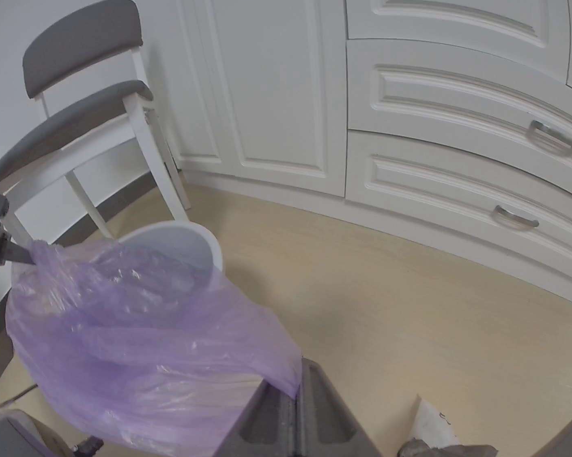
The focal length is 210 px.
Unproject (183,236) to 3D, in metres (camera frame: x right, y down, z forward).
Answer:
(-0.136, 0.009, 0.262)

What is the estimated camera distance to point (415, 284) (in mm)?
404

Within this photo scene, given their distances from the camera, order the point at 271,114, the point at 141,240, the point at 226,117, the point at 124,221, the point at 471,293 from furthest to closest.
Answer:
the point at 124,221
the point at 226,117
the point at 271,114
the point at 471,293
the point at 141,240

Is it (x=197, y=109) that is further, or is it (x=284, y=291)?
(x=197, y=109)

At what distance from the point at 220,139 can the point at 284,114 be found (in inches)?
10.90

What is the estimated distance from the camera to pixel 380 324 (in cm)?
35.0

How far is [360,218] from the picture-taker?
0.56m

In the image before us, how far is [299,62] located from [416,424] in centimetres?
67.9

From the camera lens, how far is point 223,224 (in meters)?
0.67

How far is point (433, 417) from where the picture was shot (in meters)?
0.18

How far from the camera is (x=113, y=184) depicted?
83.4 cm

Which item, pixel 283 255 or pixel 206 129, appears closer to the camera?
pixel 283 255

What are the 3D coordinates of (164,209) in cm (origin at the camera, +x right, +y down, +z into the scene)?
(-51.1, -9.0, 81.6)

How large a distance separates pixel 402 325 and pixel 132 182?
1.22 m

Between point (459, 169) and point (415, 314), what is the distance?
30.1 centimetres

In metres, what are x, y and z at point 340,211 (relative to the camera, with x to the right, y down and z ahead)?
(0.154, -0.049, 0.585)

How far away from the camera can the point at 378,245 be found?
0.51 meters

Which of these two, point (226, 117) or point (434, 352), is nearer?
point (434, 352)

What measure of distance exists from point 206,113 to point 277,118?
11.05 inches

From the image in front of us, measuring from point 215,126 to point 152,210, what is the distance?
0.47 metres

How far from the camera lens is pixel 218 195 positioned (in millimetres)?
833

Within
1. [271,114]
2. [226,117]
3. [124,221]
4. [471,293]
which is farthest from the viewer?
[124,221]

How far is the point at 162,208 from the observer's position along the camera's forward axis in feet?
2.70
